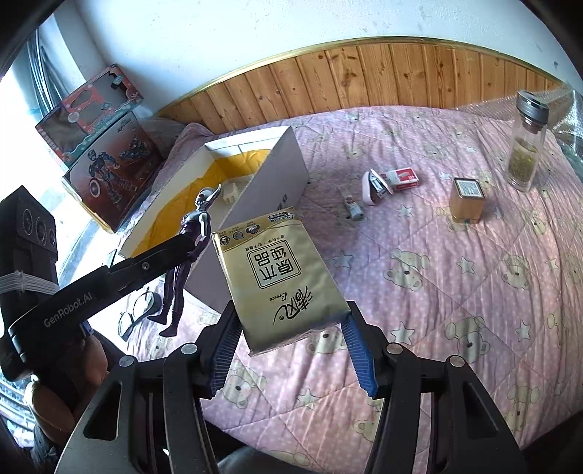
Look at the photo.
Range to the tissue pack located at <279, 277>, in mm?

I'd say 110mm.

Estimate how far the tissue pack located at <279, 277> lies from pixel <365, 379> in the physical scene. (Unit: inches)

I get 2.5in.

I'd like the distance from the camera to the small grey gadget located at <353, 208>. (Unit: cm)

About 33.6cm from the camera.

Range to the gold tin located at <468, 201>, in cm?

23.0cm.

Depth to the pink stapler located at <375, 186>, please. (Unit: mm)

Roughly 329mm from the viewpoint.

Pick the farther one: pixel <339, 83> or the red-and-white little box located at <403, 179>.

Looks like pixel <339, 83>.

